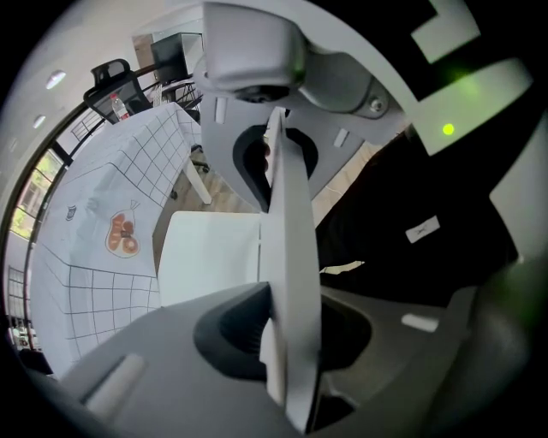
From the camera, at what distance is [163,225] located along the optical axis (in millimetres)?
936

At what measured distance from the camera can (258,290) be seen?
87 mm

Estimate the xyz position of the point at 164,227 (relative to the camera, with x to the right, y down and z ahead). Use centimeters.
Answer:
(-99.8, 8.6, 93.1)

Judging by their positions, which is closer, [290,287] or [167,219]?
[290,287]

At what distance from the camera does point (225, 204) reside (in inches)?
40.82

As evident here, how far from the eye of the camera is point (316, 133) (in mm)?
60

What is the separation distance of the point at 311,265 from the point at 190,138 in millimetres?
813

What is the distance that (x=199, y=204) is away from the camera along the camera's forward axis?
1.015 meters

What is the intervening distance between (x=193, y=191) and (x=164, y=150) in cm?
75.8

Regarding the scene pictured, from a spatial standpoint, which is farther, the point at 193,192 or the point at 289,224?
the point at 193,192

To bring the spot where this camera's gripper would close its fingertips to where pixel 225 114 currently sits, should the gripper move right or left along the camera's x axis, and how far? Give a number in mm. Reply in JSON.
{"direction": "left", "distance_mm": 33}

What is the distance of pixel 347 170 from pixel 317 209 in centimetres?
75.6

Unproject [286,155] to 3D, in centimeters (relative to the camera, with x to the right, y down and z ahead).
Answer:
(0.7, -4.6, 8.8)

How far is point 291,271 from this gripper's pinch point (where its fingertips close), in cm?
5.2

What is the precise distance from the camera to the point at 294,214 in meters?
0.078

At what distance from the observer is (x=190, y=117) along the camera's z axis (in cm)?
45.9

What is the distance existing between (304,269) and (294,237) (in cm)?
1.9

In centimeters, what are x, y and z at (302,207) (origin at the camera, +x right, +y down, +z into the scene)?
(1.6, -0.7, 7.9)

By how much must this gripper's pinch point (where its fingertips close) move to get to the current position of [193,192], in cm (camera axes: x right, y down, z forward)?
(-77.6, -28.8, 94.8)

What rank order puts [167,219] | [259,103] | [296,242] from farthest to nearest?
[167,219]
[296,242]
[259,103]

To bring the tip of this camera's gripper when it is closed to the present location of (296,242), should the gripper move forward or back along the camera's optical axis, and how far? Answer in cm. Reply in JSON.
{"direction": "back", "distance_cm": 3.8}

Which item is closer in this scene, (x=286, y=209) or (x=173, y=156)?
(x=286, y=209)

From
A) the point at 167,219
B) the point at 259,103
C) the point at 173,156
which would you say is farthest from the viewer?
the point at 167,219

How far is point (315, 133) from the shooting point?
0.198ft

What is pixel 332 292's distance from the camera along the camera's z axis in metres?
0.074
